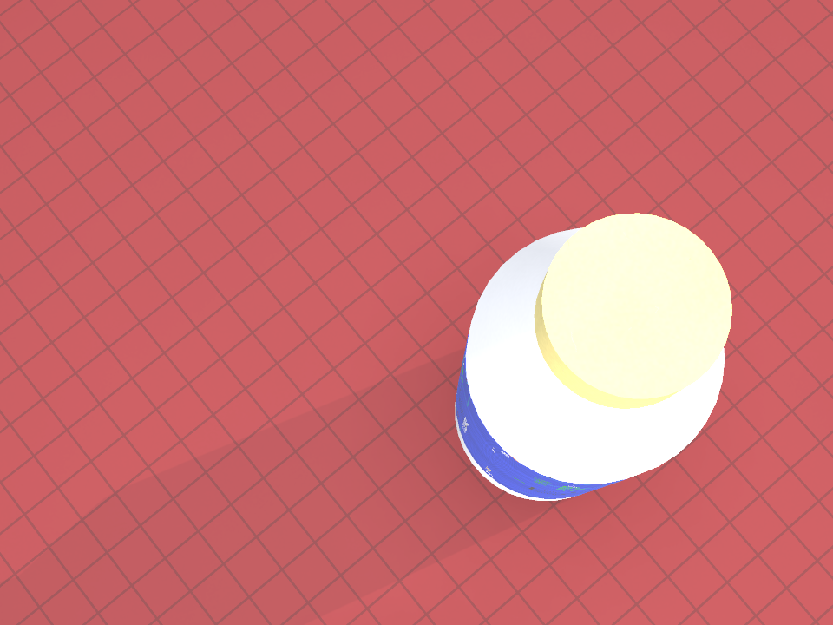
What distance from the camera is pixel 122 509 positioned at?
0.319m

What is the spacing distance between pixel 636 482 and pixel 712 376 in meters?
0.110

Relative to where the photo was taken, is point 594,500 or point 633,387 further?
point 594,500

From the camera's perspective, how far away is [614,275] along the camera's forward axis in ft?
0.602

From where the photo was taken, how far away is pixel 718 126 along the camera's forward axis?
34.0 centimetres

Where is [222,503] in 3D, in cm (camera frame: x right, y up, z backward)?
(-5.4, -5.3, -31.9)

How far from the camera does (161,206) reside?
1.104ft

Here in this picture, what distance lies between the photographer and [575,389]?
0.190 m

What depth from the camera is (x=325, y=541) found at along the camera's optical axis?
31.7 cm

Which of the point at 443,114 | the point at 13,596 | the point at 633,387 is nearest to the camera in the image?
the point at 633,387

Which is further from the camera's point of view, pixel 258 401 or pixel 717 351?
pixel 258 401

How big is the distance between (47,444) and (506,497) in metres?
0.129

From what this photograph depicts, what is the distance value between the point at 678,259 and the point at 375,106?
17.5cm

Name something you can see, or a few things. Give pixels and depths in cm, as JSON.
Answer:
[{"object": "bottle", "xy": [593, 357], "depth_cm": 18.1}]

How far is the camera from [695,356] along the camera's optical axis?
18.1 centimetres

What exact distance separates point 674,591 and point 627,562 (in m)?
0.015

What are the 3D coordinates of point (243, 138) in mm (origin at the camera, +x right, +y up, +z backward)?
(-51, 51, -341)

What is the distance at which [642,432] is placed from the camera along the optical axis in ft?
0.677
